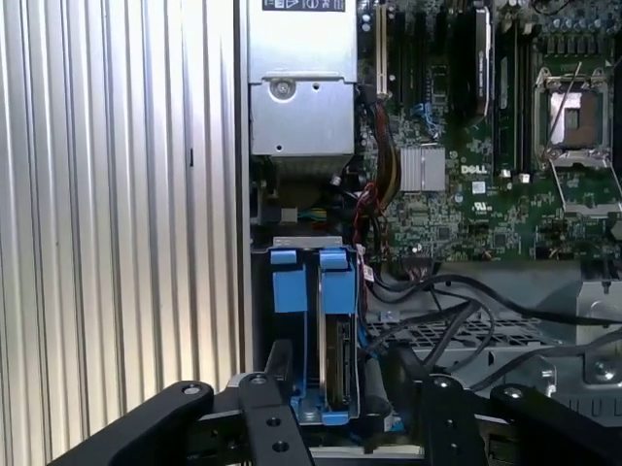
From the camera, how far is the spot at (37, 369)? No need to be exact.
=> around 39 cm
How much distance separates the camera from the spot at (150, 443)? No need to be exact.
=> around 9 cm
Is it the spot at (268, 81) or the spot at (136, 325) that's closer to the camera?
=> the spot at (268, 81)
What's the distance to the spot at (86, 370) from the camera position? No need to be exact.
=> around 39 cm
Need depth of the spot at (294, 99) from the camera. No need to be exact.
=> around 23 cm
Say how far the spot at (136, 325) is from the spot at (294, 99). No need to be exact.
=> around 29 cm
